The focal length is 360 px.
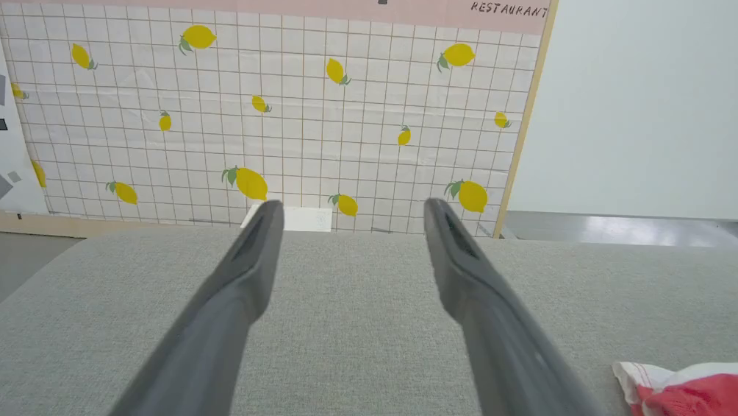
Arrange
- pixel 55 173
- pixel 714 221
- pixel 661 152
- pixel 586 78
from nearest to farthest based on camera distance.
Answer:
pixel 55 173
pixel 586 78
pixel 661 152
pixel 714 221

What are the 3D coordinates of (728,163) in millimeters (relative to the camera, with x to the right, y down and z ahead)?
(1158, -142, 1210)

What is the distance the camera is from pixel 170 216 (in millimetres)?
953

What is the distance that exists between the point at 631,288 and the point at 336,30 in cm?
70.3

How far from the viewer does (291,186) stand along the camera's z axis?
94.1 centimetres

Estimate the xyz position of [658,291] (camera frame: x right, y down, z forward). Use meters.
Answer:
(0.301, 0.087, 0.399)

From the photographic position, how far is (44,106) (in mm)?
784

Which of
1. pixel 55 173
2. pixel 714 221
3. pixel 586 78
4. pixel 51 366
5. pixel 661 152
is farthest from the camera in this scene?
pixel 714 221

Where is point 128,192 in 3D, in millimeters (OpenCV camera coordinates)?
(-649, -41, 912)

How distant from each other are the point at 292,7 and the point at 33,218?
3.054ft

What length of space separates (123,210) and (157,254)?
2.329 feet

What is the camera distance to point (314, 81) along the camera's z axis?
2.704ft

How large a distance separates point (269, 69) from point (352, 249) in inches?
22.39

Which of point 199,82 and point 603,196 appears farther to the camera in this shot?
point 603,196

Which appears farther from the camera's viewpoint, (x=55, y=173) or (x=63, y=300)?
(x=55, y=173)

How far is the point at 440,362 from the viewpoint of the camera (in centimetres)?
28.5

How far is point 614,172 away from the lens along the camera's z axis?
3.902 feet

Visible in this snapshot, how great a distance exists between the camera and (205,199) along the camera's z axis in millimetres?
941

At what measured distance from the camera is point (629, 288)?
402mm

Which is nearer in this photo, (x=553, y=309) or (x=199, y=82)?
(x=553, y=309)

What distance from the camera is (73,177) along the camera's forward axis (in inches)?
34.54

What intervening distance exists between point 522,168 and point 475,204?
26.7cm

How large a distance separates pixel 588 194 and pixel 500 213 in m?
0.41
